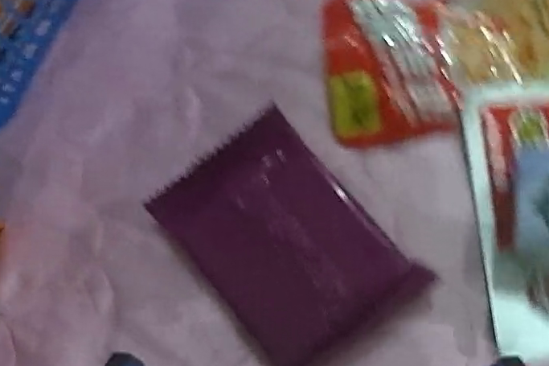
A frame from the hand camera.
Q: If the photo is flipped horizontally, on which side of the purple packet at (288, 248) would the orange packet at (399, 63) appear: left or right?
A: left
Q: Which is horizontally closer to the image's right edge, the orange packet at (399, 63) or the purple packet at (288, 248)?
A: the orange packet
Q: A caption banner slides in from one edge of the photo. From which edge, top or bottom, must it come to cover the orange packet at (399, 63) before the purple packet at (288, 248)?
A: top
